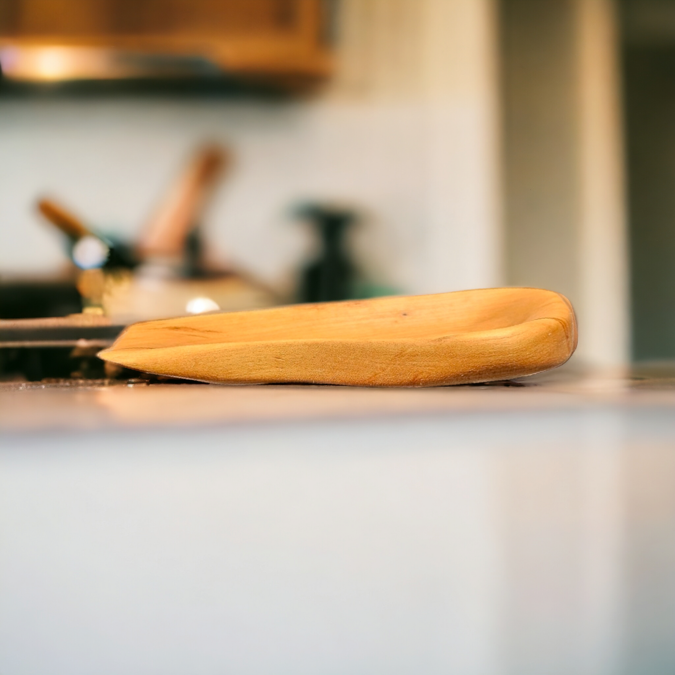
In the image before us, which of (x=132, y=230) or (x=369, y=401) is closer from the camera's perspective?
(x=369, y=401)

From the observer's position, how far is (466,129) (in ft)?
3.71

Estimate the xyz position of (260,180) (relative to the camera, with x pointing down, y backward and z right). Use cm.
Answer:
(-31, -108, -15)

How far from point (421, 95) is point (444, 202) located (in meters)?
0.22

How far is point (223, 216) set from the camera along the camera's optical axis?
1062mm

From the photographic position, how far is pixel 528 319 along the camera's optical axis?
30 centimetres

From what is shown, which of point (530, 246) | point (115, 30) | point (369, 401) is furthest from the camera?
point (530, 246)

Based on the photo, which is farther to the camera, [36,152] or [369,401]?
[36,152]

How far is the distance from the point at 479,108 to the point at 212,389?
41.1 inches

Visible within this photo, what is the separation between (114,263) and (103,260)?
0.20 m

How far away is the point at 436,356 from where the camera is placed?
261 mm

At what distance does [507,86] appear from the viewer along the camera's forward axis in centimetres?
115

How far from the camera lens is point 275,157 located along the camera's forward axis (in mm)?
1080

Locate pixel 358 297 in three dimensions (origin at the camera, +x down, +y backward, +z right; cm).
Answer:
(-8, -112, 4)

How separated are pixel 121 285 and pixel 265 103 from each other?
44 cm

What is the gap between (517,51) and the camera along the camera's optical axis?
114 centimetres

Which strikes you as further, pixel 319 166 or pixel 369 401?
pixel 319 166

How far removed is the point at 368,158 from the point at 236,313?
0.84 meters

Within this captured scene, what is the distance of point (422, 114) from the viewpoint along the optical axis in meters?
1.13

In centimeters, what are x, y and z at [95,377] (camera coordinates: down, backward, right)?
(3, -38, -17)

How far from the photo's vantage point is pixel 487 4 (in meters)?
1.09

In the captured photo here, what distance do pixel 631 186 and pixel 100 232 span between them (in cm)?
108

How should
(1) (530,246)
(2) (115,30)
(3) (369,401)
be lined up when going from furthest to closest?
(1) (530,246)
(2) (115,30)
(3) (369,401)
